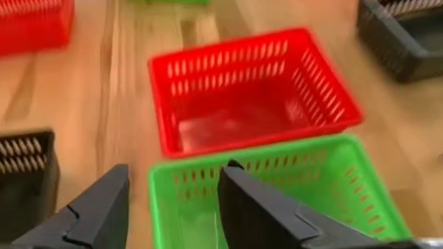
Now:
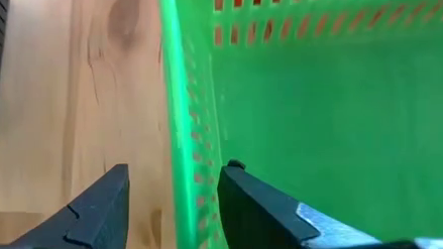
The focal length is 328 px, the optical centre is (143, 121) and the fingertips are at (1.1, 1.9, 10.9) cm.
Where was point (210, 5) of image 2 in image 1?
[176, 181]
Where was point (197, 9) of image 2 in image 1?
[168, 184]
